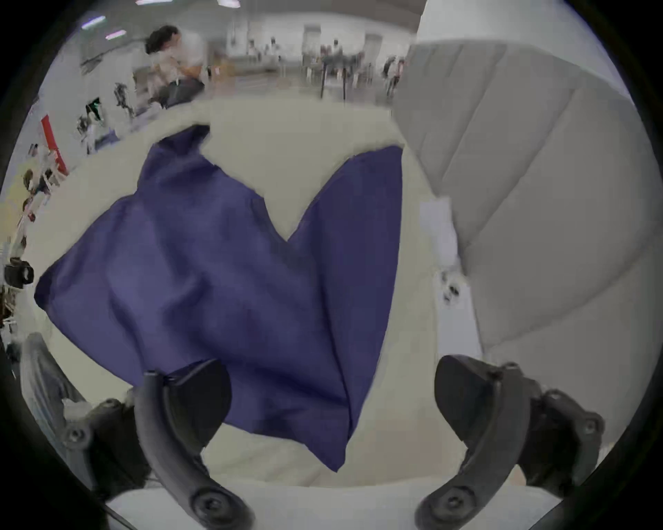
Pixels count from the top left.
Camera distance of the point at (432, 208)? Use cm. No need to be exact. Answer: 29 centimeters
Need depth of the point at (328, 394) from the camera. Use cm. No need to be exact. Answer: 17 centimeters
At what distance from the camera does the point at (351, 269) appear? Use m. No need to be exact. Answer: 0.24 meters
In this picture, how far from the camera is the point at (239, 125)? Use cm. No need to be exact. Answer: 43 centimeters
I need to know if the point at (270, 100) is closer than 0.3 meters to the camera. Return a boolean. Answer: False
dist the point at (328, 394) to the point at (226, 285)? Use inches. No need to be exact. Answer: 6 inches
